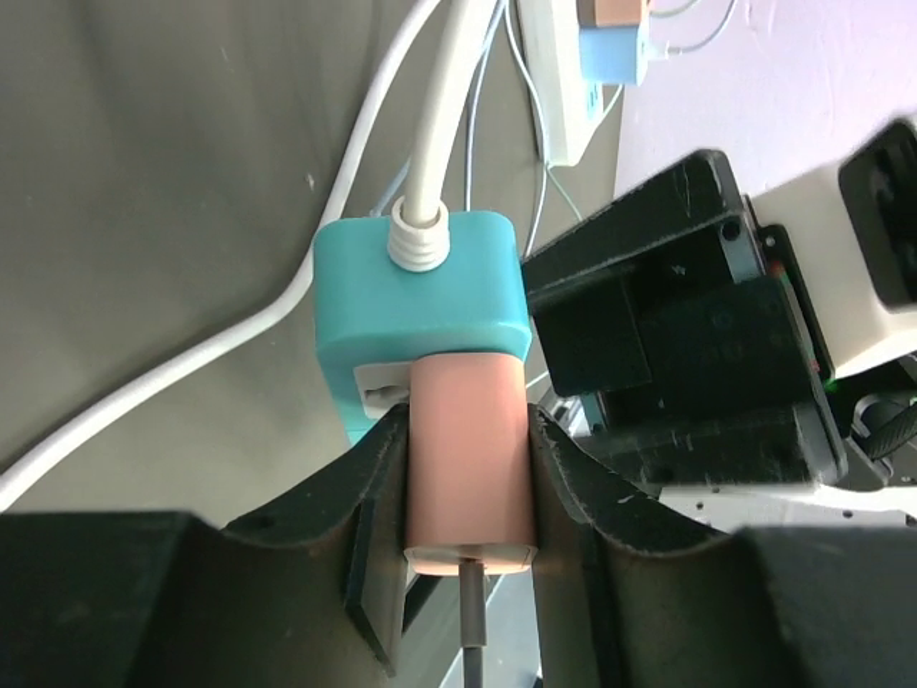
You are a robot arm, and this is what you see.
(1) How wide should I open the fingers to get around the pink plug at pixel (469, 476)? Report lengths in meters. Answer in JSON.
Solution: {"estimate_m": 0.025}
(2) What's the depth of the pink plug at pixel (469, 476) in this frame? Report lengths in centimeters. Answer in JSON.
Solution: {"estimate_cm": 11.4}
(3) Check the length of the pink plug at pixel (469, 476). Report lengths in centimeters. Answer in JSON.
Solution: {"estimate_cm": 4.3}
